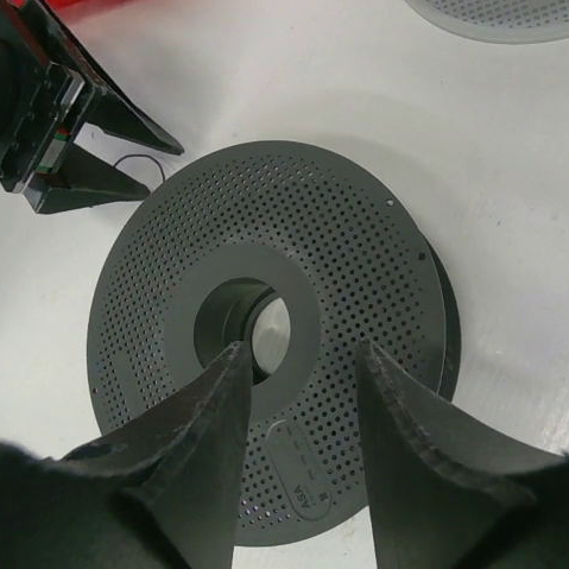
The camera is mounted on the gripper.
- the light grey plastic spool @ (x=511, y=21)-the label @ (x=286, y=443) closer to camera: The label
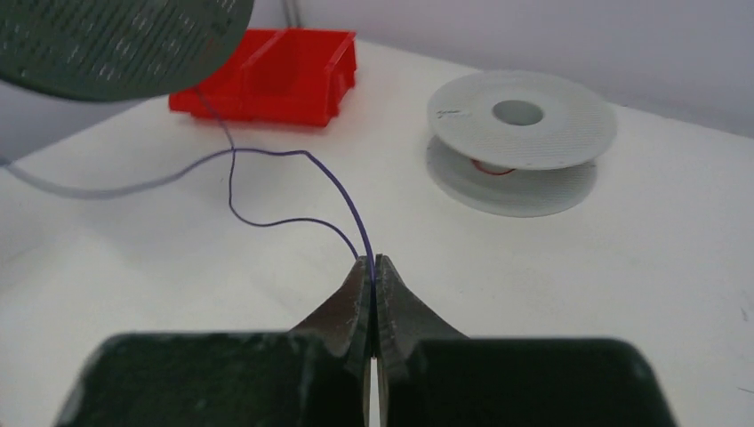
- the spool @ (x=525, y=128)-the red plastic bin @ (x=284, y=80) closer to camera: The spool
